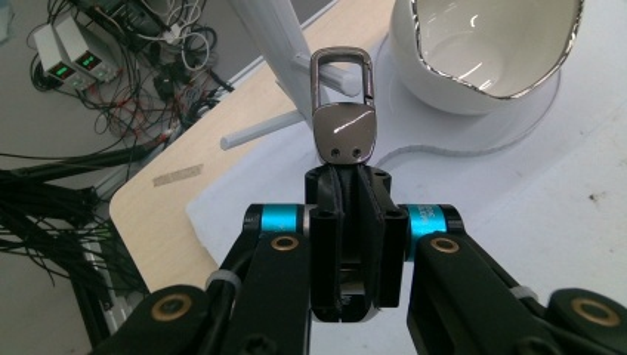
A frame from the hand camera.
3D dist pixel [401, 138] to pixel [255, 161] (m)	0.153
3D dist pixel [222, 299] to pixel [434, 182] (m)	0.272
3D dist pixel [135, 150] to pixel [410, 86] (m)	1.143
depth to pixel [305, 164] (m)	0.332
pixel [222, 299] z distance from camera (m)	0.063
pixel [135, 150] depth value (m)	1.152
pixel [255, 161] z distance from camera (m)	0.346
